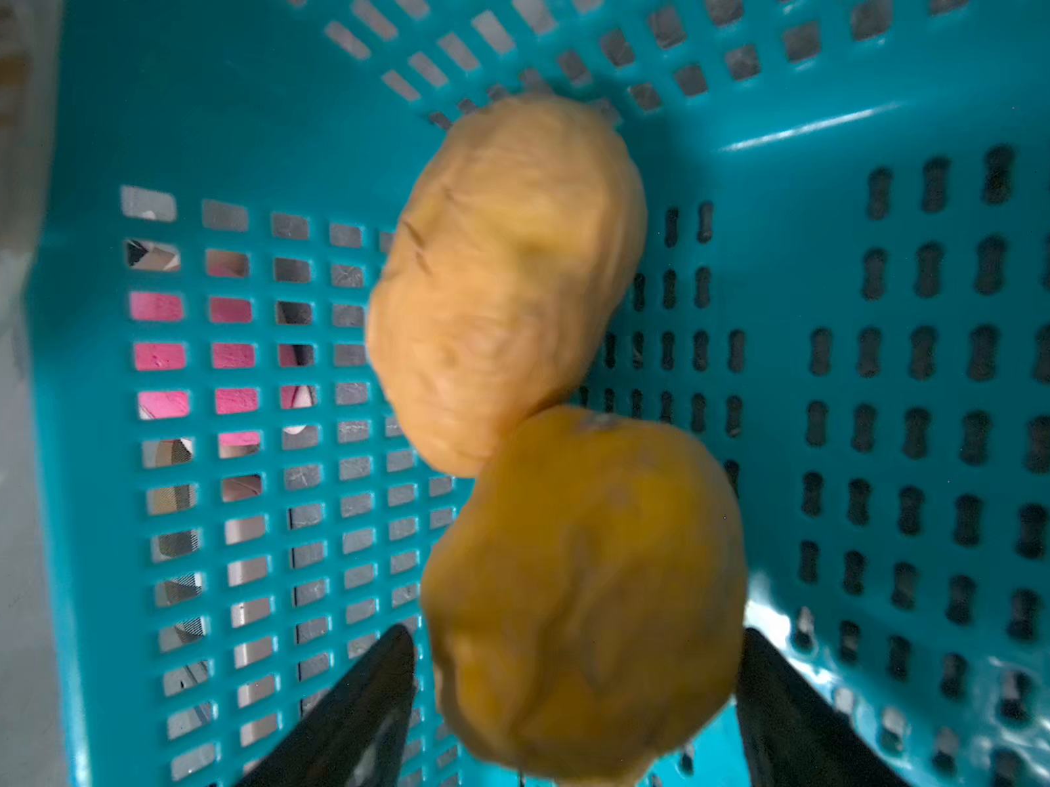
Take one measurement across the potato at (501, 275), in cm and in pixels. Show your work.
Physical span ≈ 7.9 cm
Endpoints: (416, 448), (586, 106)
Span in the image = sqrt((586 - 416)^2 + (448 - 106)^2) = 382 px
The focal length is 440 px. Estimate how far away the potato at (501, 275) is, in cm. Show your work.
Depth = focal length * physical span / span in the image = 440 * 7.9 / 382 = 9.1 cm
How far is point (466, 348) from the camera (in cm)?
8.9
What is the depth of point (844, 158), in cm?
9.0
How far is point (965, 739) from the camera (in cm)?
8.8
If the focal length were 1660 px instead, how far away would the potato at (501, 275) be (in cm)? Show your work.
Depth = focal length * physical span / span in the image = 1660 * 7.9 / 382 = 34.3 cm
